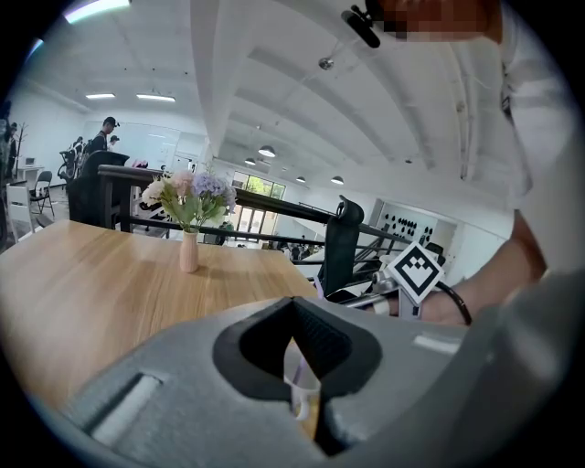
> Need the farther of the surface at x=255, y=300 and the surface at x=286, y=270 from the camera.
The surface at x=286, y=270 is the farther one.
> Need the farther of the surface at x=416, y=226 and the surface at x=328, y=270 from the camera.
The surface at x=416, y=226 is the farther one.
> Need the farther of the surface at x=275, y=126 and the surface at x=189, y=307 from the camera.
The surface at x=275, y=126 is the farther one.
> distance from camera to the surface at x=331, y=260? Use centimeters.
The surface at x=331, y=260 sits about 80 cm away.
